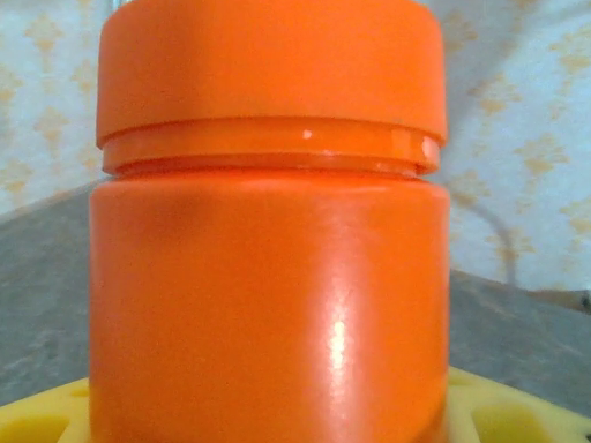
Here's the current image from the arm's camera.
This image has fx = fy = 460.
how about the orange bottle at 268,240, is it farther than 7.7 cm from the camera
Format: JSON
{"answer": false}

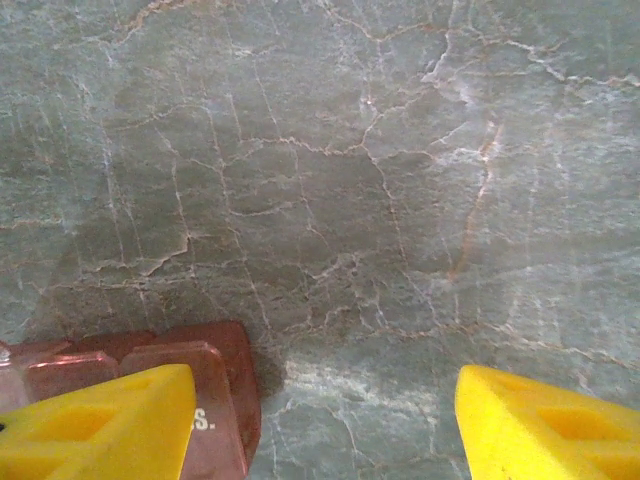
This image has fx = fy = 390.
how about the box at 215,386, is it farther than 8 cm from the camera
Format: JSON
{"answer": true}

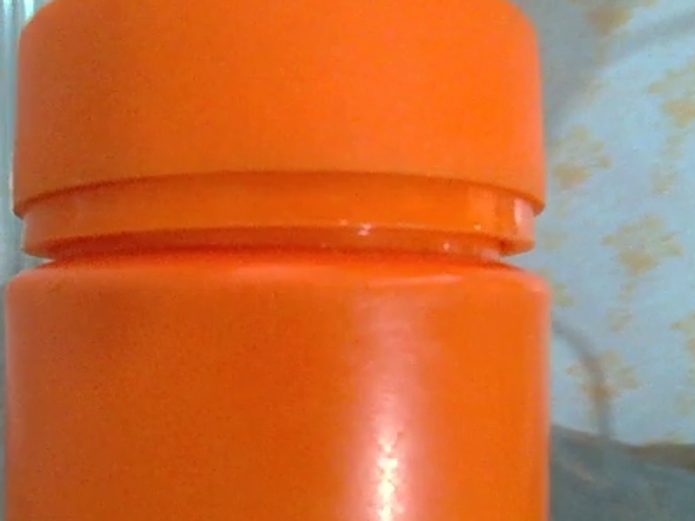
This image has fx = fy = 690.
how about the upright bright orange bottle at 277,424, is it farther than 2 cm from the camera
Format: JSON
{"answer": true}

